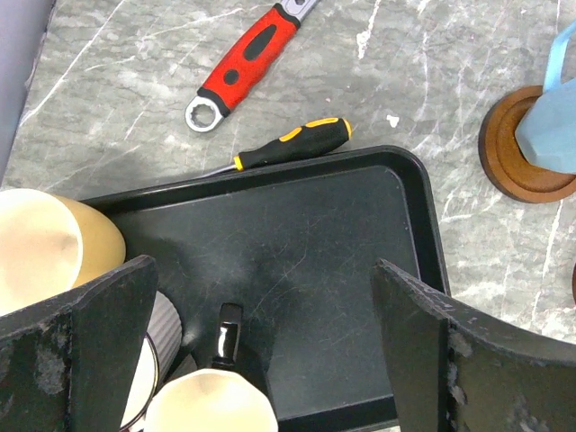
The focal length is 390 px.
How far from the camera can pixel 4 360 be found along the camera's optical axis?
6.5 centimetres

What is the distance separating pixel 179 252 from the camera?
0.346 metres

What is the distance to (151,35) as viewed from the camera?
0.348 metres

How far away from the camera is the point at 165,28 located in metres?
0.349

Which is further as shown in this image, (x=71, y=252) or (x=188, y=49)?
(x=188, y=49)

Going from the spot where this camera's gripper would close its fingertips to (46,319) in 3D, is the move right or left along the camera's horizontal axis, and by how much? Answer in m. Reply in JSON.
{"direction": "left", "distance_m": 0.042}

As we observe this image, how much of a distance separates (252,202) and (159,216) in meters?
0.084

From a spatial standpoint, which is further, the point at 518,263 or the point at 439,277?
the point at 518,263

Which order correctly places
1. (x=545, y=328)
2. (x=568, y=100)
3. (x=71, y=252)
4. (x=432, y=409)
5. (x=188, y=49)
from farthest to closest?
(x=545, y=328), (x=188, y=49), (x=71, y=252), (x=568, y=100), (x=432, y=409)

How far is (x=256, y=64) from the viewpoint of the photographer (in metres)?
0.341

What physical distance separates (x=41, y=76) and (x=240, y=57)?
17.9cm

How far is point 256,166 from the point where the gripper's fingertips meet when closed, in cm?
19.7

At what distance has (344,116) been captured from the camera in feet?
1.186

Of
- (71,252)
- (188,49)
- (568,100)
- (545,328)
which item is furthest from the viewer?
(545,328)

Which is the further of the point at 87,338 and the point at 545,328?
the point at 545,328

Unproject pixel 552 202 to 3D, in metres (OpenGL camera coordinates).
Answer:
(0.254, 0.012, -0.377)

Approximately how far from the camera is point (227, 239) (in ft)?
1.146

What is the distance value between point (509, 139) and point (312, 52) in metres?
0.199

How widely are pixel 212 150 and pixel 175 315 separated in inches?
5.85

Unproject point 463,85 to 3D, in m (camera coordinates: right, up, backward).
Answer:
(0.166, 0.124, -0.372)

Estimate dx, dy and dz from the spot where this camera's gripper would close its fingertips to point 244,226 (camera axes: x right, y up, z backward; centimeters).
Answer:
(-3.0, 0.9, -20.2)

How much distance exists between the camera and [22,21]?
13.12 inches

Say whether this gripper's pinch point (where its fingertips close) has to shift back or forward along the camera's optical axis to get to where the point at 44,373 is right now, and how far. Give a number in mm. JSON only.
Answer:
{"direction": "back", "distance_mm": 72}

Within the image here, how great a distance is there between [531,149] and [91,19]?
1.333ft

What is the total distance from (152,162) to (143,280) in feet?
0.775

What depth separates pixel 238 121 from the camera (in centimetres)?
35.3

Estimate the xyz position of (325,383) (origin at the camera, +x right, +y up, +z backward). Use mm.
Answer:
(34, -153, -353)
